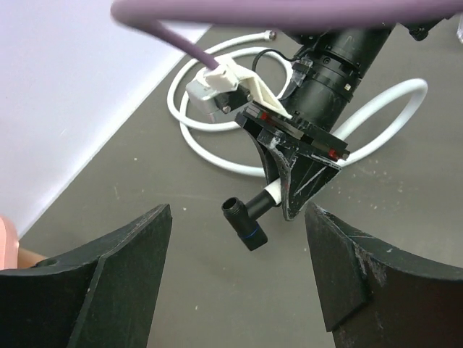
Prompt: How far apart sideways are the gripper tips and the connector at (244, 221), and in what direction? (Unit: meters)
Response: 0.008 right

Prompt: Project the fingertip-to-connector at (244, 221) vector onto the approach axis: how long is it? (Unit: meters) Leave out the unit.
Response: 0.066

